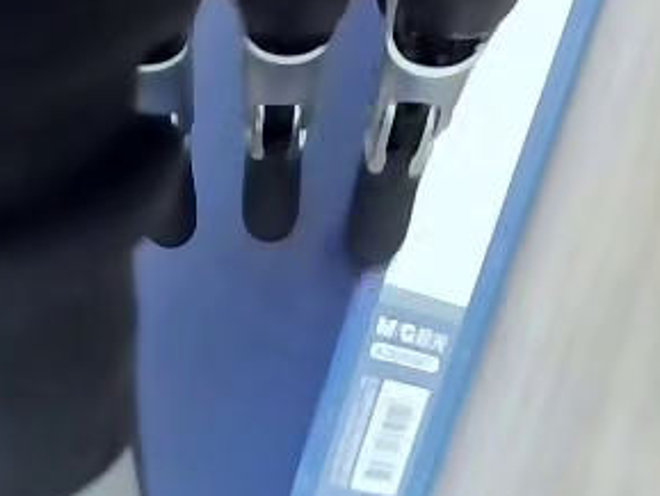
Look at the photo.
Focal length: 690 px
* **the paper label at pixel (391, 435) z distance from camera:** 6 in
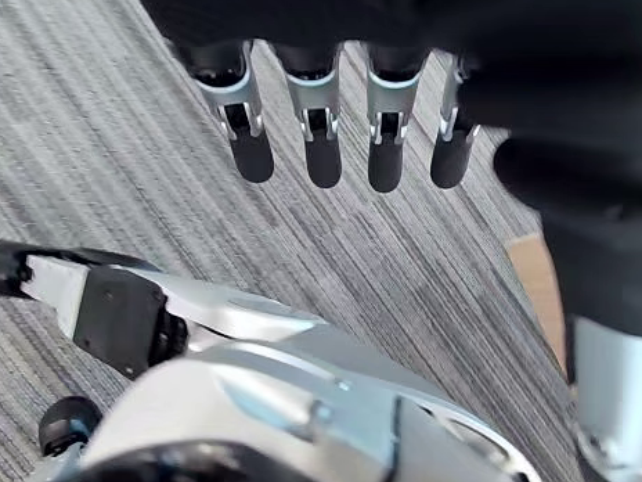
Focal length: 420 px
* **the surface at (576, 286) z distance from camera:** 2 in
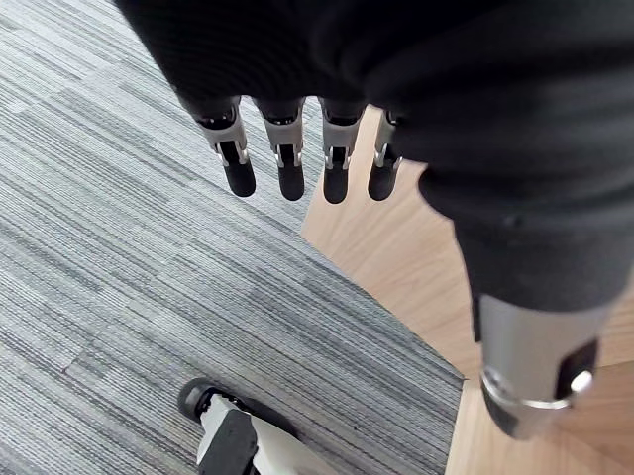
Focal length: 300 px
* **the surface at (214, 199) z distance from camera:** 25 in
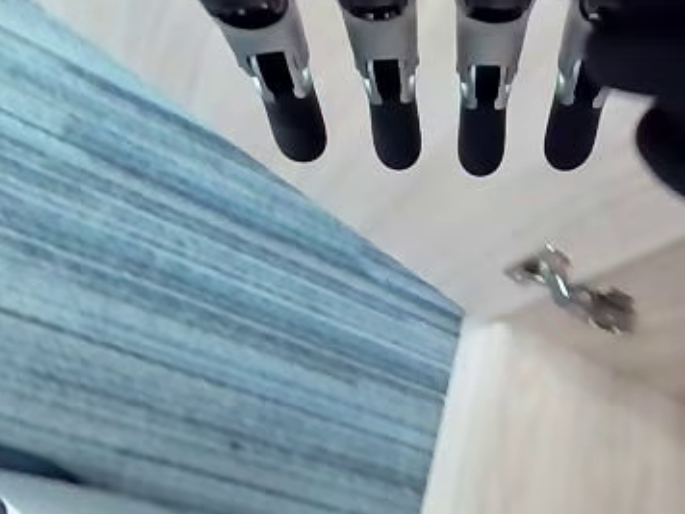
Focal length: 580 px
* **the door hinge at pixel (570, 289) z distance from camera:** 16 in
